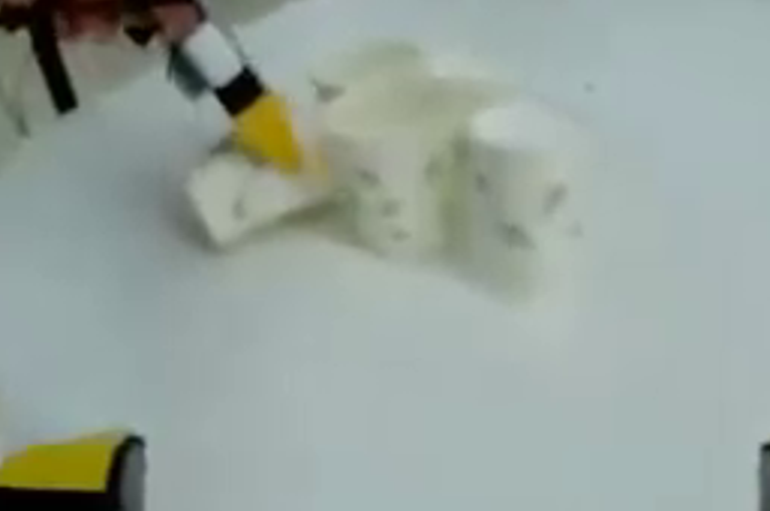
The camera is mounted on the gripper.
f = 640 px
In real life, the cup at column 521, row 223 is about 9.5 centimeters long.
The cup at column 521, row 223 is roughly 5.7 centimeters across.
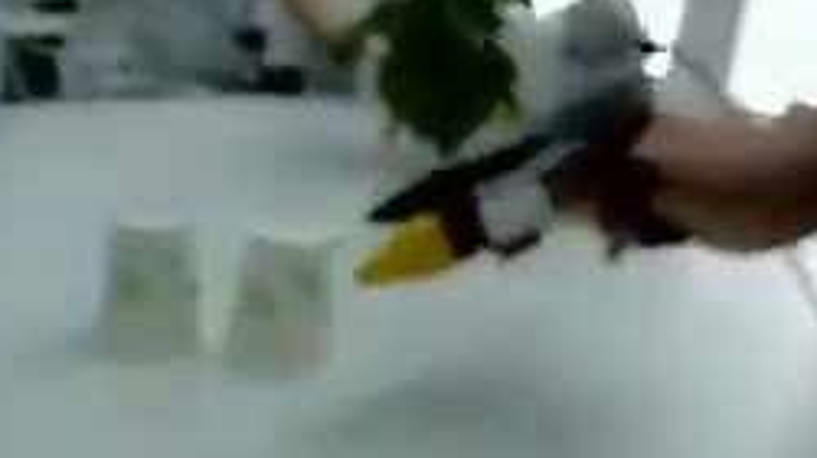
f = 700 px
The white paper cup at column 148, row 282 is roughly 5.7 centimeters across.
